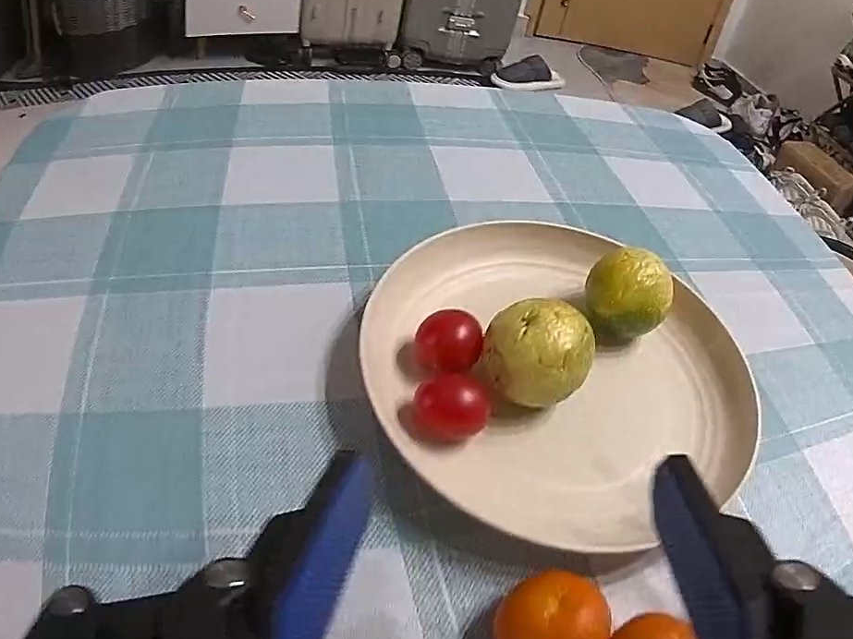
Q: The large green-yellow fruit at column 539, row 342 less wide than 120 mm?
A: Yes.
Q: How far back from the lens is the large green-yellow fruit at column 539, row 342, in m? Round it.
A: 0.27 m.
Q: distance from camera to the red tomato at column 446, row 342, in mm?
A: 290 mm.
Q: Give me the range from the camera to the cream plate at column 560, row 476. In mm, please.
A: 274 mm.
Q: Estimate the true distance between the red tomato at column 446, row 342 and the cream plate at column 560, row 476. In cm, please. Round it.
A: 9 cm.
